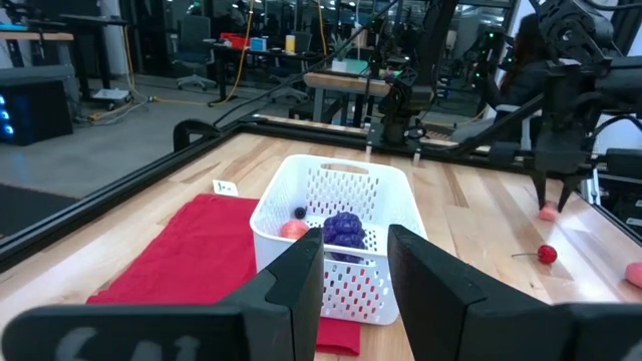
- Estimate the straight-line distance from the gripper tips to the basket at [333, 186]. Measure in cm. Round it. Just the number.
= 35
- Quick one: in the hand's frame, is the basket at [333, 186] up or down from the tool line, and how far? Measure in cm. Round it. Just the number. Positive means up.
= -10
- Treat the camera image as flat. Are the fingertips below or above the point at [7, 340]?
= above
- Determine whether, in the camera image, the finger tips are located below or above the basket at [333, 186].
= below
